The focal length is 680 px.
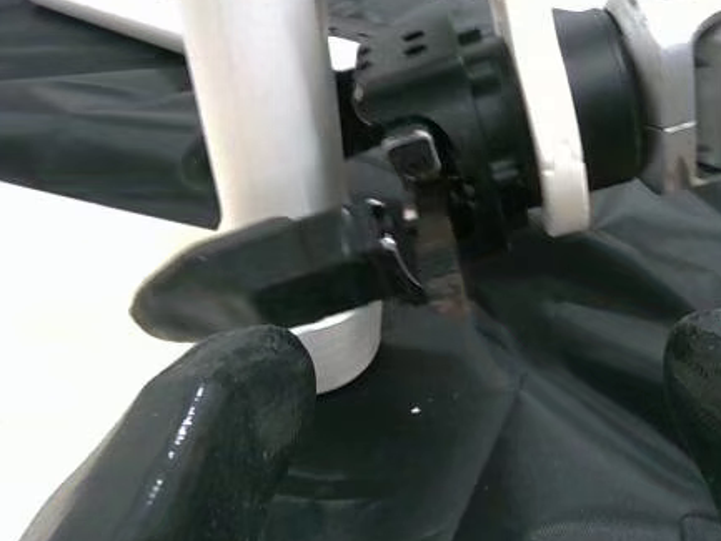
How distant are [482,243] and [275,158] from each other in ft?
0.201

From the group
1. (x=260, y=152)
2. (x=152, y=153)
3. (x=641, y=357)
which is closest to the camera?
(x=260, y=152)

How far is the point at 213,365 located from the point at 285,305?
0.282ft

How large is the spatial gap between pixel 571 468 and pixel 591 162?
0.097m

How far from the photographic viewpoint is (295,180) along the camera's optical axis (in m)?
0.192

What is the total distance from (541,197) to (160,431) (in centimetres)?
12.0

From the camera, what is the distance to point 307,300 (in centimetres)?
16.2

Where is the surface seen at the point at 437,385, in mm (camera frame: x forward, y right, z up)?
(231, 27, -40)

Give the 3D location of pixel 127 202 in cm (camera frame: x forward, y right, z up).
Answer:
(29.5, -9.7, 2.8)

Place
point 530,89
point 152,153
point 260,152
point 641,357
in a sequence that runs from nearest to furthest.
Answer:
point 530,89 < point 260,152 < point 641,357 < point 152,153

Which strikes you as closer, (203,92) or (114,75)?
(203,92)

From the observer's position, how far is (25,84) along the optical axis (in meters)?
0.364

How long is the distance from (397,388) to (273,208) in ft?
0.253

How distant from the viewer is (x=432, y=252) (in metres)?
0.157

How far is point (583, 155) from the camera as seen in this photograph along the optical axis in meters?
0.169

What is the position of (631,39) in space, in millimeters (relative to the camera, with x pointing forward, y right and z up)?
(163, 67, 57)

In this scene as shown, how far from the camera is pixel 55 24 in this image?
0.433m

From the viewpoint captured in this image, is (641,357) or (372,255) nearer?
(372,255)

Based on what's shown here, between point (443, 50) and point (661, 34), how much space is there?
0.170ft

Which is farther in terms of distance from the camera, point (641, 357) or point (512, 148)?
point (641, 357)

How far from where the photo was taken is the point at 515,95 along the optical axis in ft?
0.519

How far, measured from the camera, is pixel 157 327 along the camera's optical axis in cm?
18.2

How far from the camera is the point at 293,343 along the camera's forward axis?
9.7 centimetres
